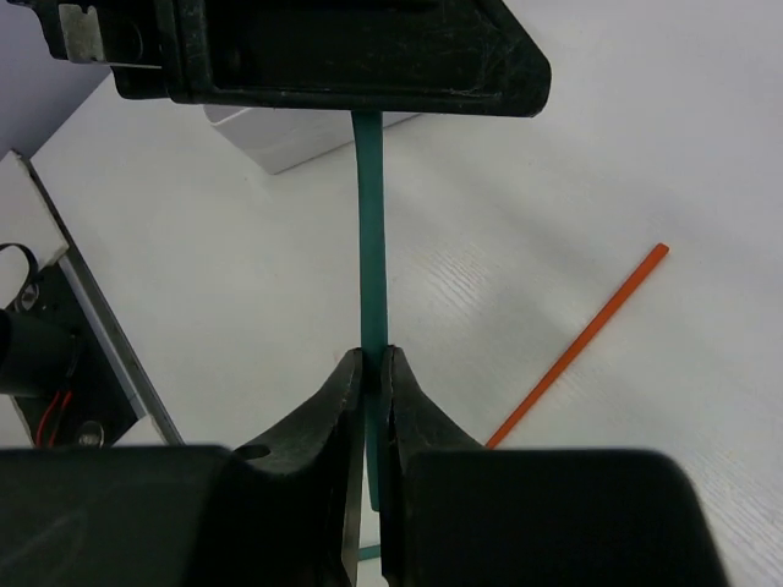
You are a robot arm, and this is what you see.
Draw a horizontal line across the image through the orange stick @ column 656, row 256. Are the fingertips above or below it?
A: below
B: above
A
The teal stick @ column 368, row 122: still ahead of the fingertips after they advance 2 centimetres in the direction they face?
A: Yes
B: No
A
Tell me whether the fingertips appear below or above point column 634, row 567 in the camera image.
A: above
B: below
A
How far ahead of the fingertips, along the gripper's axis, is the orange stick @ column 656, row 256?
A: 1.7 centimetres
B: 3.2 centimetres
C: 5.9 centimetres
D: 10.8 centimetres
D
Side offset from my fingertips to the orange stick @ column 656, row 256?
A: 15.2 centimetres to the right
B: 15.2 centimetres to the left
A
